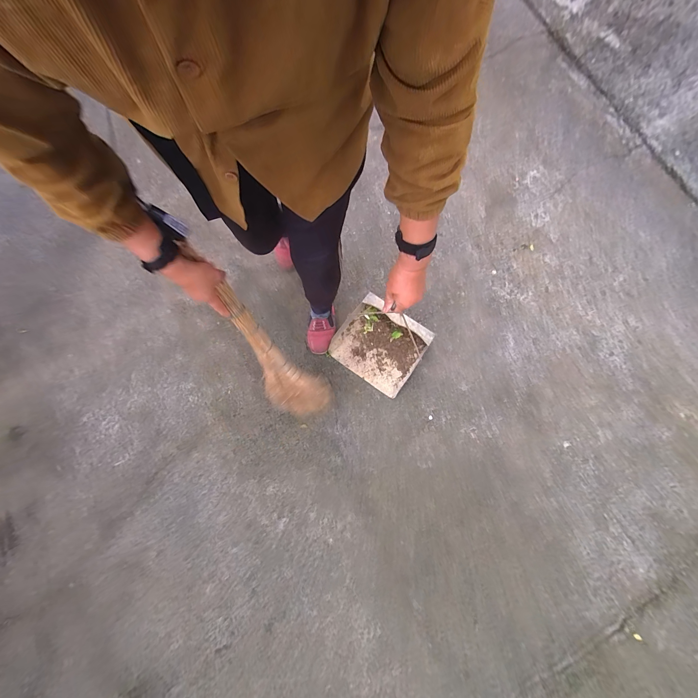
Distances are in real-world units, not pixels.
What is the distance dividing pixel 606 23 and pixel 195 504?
8.334 ft

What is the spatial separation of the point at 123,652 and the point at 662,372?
6.693ft

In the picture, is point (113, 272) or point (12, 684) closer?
point (12, 684)

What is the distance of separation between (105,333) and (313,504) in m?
1.034

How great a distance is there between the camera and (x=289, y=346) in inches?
45.67

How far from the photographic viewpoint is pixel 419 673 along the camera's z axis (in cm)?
89.2

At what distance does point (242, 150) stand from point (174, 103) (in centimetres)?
15.0

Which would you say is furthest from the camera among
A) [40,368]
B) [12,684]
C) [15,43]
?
[40,368]

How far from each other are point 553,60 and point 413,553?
84.17 inches

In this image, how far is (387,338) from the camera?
1131 mm

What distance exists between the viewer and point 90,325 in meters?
1.196

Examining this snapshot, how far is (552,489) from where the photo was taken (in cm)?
102.2

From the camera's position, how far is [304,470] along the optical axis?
41.52 inches

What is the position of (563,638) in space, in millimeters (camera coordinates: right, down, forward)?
(651, 877, 914)

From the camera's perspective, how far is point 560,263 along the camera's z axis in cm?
120.7

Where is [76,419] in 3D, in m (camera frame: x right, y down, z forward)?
(-1.004, 0.261, 1.110)

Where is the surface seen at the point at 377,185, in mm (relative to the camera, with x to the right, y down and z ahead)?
(119, -694, 1277)

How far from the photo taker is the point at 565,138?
1.313 meters

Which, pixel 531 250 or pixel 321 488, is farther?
pixel 531 250

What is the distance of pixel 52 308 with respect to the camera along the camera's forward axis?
4.001 feet

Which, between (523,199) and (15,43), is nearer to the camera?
(15,43)

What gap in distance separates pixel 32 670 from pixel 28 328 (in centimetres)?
111.7

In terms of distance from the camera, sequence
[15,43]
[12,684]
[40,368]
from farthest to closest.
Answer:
[40,368], [12,684], [15,43]
